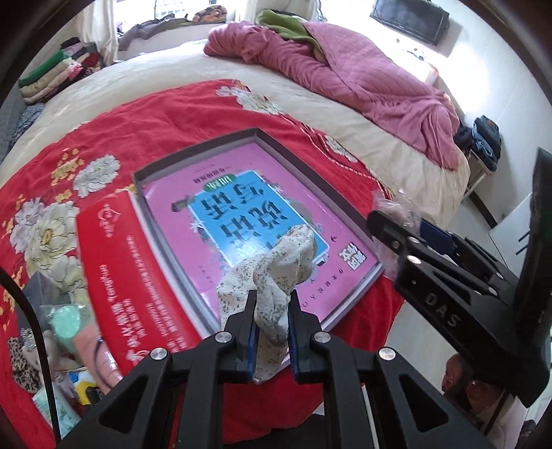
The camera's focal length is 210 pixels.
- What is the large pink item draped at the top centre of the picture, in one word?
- Blanket
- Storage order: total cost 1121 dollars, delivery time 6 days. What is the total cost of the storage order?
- The total cost of the storage order is 1121 dollars.
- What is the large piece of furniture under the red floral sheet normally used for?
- Sleeping on
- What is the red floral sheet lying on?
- The red floral sheet is lying on the bed.
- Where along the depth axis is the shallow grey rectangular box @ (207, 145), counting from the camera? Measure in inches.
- 11.9 in
